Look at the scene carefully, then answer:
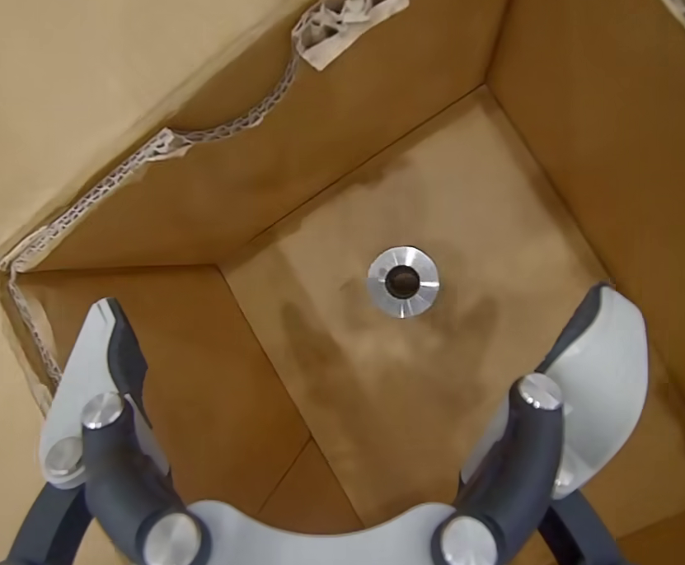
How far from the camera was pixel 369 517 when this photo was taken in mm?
271

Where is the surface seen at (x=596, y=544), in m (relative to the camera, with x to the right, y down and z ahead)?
(0.052, 0.054, 0.077)

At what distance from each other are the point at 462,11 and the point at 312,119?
7.2cm

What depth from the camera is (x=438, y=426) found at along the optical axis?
25.7 cm

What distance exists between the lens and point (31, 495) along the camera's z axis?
5.57 inches

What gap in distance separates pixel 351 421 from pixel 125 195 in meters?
0.201

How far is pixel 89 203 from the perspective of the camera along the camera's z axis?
0.134 metres

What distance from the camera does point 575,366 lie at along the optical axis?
0.086 meters

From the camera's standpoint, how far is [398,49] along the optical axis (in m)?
0.147

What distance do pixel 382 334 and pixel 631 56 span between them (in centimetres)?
19.2

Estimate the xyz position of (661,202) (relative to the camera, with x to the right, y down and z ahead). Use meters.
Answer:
(0.118, -0.030, 0.140)

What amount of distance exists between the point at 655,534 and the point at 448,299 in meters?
0.186

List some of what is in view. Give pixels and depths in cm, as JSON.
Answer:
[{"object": "small round metal cylinder", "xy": [402, 282], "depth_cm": 21.3}]

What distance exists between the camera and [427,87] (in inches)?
7.75

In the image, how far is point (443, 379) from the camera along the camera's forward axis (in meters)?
0.255

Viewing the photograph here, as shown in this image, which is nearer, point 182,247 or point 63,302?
point 63,302

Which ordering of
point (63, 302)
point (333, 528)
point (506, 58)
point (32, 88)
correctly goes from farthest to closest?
point (333, 528) → point (506, 58) → point (63, 302) → point (32, 88)

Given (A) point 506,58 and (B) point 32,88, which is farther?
(A) point 506,58
